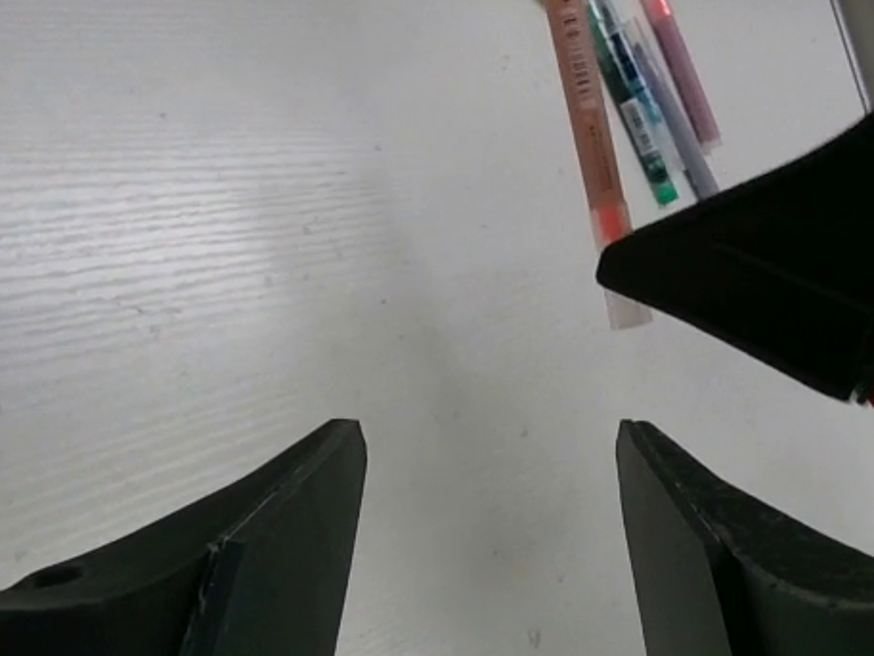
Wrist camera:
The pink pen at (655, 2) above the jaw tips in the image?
Yes.
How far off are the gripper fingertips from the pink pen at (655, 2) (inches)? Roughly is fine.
15 in.
